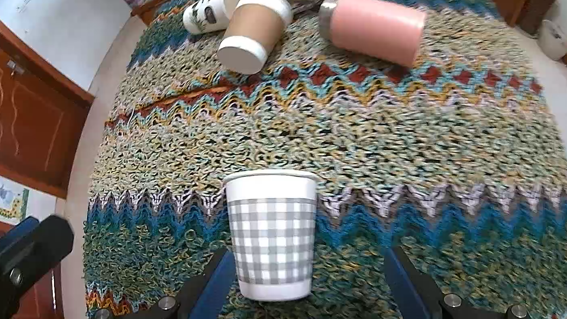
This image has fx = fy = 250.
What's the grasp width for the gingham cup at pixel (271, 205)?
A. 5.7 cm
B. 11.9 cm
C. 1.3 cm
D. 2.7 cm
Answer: A
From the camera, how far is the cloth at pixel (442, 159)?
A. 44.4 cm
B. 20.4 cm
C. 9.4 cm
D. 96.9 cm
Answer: B
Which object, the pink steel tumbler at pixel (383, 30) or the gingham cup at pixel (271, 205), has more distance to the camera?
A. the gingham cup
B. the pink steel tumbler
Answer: B
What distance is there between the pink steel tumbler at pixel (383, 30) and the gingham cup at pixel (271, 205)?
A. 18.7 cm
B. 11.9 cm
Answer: A
